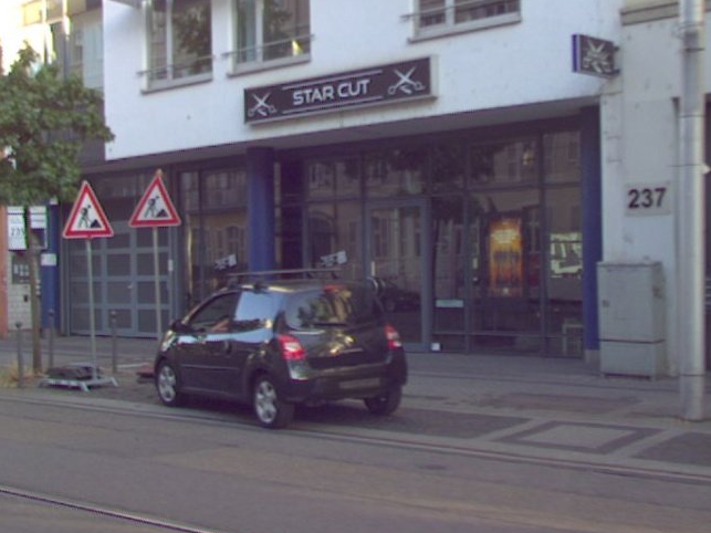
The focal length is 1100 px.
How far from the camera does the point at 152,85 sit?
2076 cm

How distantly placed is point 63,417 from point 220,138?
312 inches

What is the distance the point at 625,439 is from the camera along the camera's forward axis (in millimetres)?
10174

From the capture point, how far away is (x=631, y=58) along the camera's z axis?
14.2 m

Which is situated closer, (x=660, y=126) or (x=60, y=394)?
(x=660, y=126)

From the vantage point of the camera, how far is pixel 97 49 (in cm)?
2286

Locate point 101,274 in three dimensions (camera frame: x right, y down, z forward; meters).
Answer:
(-5.60, 0.19, 24.11)

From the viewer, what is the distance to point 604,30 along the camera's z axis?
14.6 m

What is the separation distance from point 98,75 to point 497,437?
15.0 meters

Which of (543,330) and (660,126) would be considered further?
(543,330)

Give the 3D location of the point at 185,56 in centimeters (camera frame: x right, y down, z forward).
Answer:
(-355, -423, 2286)

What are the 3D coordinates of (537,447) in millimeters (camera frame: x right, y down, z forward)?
(1646, 1594, 10056)

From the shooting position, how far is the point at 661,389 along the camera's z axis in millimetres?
13240

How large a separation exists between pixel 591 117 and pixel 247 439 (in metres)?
7.60

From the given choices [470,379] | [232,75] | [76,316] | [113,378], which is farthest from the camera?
[76,316]

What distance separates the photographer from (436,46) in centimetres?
1630

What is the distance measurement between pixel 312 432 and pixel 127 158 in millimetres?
11270

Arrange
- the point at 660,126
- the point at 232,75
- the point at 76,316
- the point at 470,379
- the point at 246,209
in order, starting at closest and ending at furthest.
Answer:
the point at 660,126 < the point at 470,379 < the point at 232,75 < the point at 246,209 < the point at 76,316

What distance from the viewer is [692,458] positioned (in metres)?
9.20

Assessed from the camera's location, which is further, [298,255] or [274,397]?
[298,255]

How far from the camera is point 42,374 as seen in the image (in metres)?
17.0

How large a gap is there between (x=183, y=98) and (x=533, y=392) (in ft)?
31.5

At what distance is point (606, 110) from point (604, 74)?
4.05 ft
